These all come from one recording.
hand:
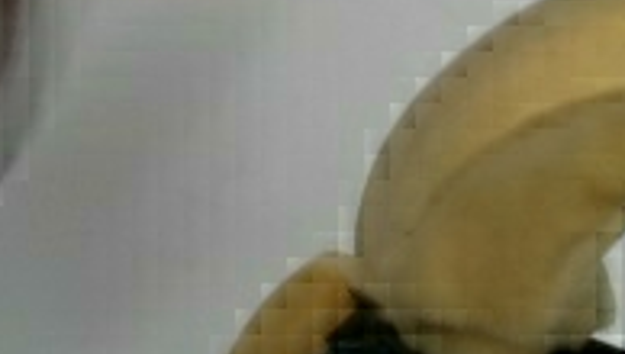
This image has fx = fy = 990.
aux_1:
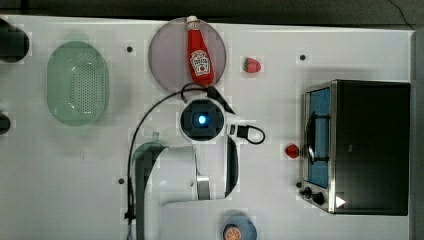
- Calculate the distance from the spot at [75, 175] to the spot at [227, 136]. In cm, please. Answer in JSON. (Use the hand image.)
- {"result_cm": 5.3}
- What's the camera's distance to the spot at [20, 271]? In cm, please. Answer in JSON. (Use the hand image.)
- {"result_cm": 33.2}
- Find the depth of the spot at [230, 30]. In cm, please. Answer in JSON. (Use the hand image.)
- {"result_cm": 33.1}
